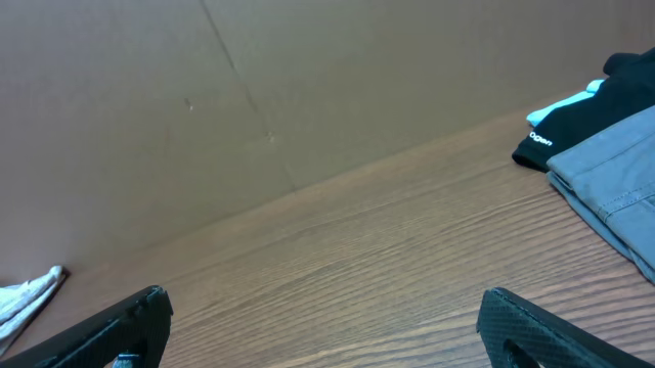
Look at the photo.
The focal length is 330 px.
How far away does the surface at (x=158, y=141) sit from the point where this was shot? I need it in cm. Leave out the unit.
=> 59.8
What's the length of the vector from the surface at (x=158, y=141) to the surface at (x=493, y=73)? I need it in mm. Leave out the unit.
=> 600
